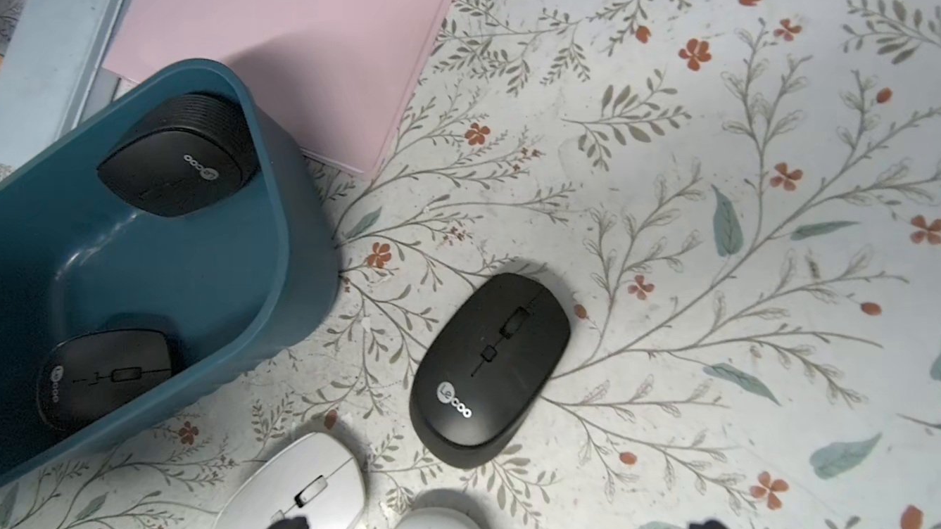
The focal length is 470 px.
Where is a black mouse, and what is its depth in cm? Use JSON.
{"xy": [490, 358], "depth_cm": 23.2}
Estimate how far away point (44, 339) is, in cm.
32.7
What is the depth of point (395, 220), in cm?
29.0
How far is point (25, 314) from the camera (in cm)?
32.2
